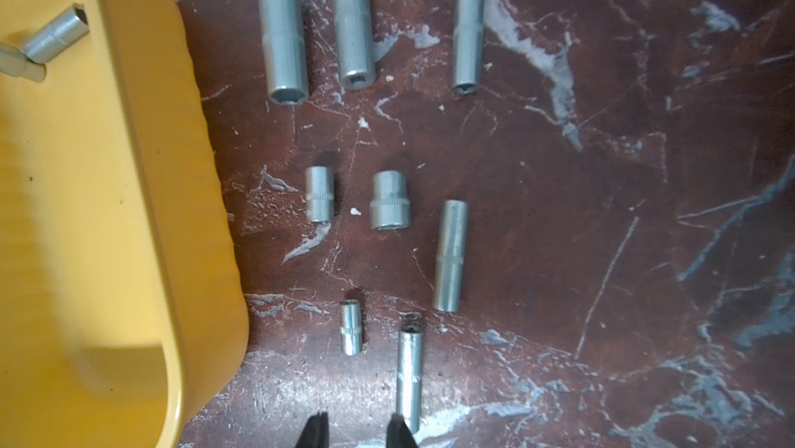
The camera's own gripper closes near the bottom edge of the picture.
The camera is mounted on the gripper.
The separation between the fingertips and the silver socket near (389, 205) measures 3 in.
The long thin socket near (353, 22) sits 5 in from the camera.
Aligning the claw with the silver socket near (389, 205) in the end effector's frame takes 1 in right and 2 in up.
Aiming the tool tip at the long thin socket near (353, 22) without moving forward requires 0 in left and 4 in up.
